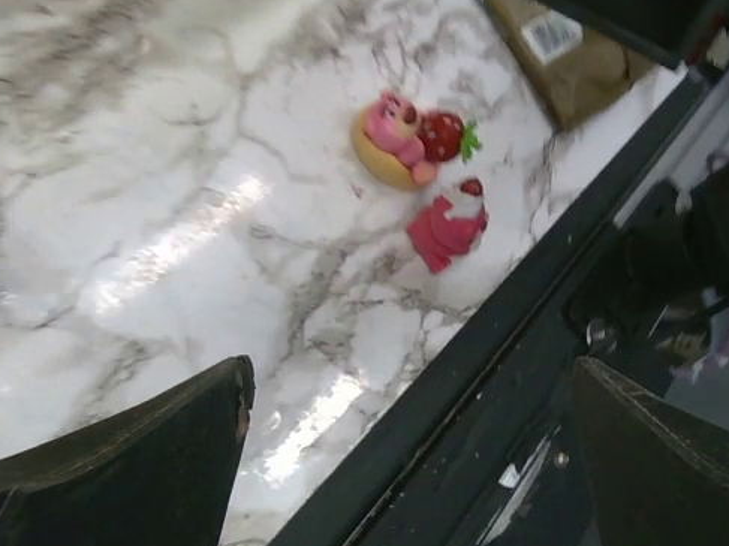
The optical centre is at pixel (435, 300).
Question: position of the marble wrt camera, x forward, y left, z up, units metres?
Answer: 0.302, 0.137, 0.046

Question: Estimate the offset from the camera to the small pink cream-topped toy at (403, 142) in metres, expressed along x forward, y left, z up.
Answer: 0.351, 0.019, 0.094

